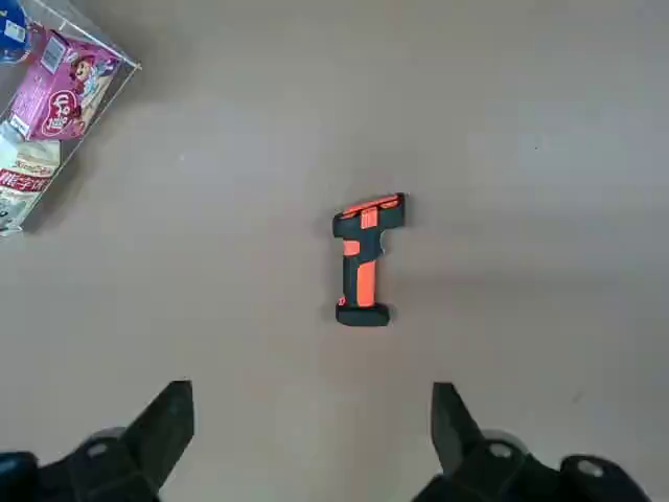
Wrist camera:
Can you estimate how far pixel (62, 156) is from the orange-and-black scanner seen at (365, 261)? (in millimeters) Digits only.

467

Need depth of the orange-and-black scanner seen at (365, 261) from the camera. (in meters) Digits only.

0.568

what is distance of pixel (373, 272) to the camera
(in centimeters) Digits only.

57.8

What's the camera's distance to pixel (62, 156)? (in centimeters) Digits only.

58.7

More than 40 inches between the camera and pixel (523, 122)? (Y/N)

N

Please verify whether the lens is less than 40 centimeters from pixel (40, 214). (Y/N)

N

